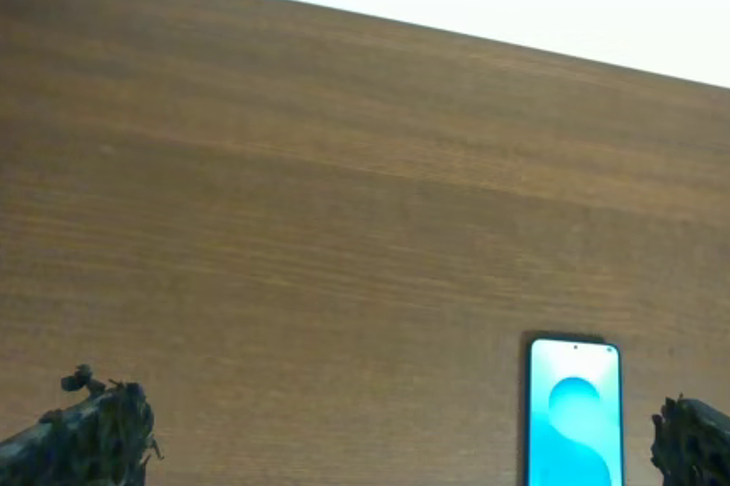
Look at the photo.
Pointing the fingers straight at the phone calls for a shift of 0.119 m to the right and 0.267 m down.
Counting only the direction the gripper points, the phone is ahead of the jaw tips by 0.218 m.
